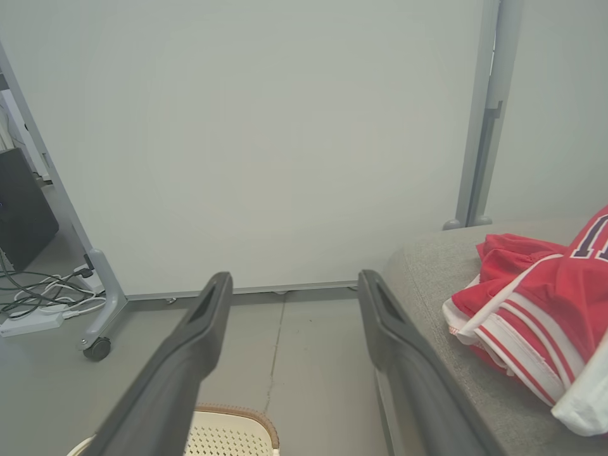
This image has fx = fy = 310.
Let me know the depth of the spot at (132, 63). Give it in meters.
0.607
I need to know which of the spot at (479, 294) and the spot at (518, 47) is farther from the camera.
spot at (518, 47)
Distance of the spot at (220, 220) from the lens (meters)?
0.780
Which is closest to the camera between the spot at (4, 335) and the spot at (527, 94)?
spot at (527, 94)
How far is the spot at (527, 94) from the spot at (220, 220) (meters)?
0.733
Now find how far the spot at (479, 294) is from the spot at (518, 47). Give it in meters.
0.583
